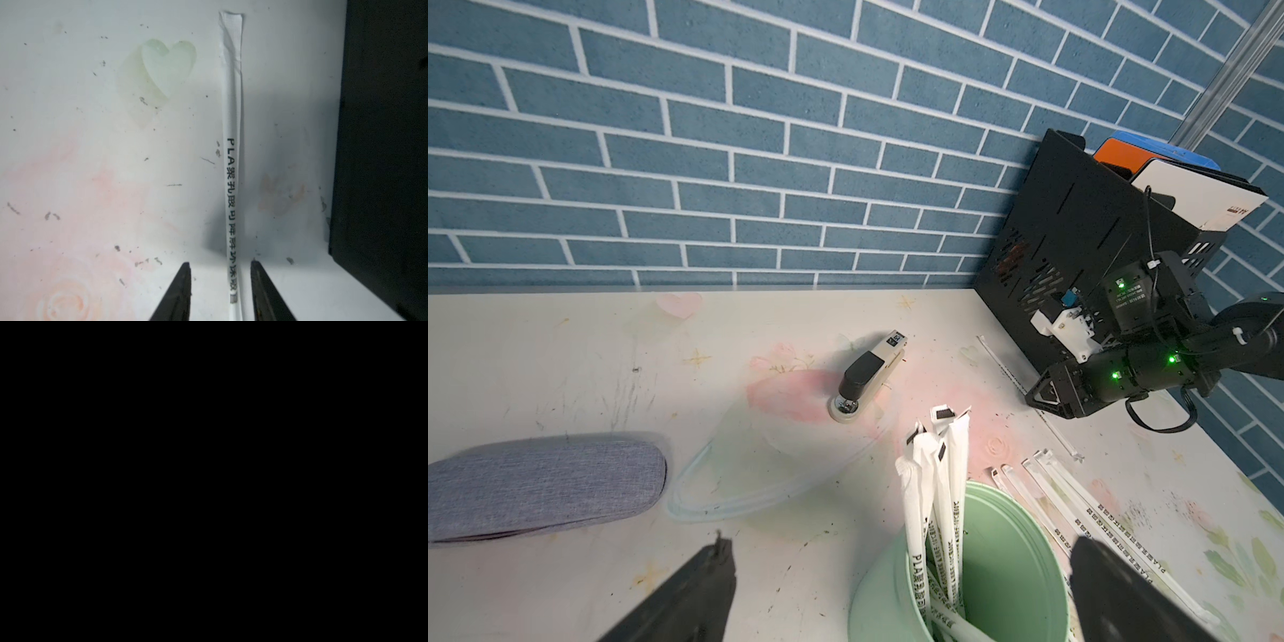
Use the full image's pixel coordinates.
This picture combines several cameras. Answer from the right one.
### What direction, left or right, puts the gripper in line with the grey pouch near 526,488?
Left

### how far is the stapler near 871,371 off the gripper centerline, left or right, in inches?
Left by 1.3 inches

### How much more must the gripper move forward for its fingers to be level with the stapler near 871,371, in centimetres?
29.7 centimetres

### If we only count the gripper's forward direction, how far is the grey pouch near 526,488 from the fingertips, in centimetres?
13.3 centimetres

